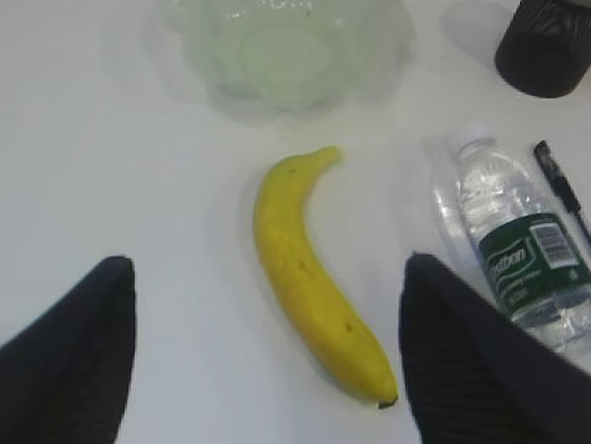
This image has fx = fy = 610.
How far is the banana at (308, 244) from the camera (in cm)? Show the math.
True size ≈ 16.6 cm
Opposite edges: (287, 157), (344, 389)
Size in pixels = √((344 − 287)² + (389 − 157)²) = 239 px
Depth = focal length × true size ÷ size in pixels = 610 × 16.6 ÷ 239 = 42.4 cm
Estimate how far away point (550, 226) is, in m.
0.413
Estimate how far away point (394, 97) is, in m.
0.553
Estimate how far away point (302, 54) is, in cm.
57.7
